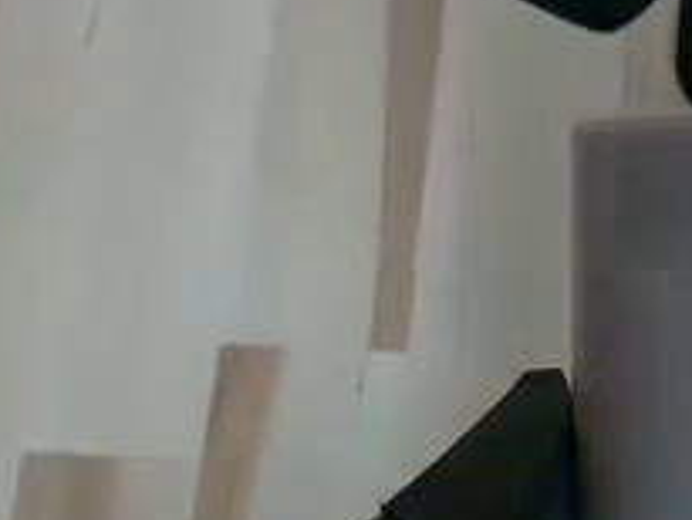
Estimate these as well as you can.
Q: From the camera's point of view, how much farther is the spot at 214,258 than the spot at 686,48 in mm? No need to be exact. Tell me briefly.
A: Looks like 209 millimetres.
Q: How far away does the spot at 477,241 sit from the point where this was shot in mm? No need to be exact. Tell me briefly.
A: About 245 millimetres.
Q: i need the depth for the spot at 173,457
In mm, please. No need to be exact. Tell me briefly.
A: Around 259 millimetres.
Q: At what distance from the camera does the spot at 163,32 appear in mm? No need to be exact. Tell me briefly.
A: Somewhere near 289 millimetres.
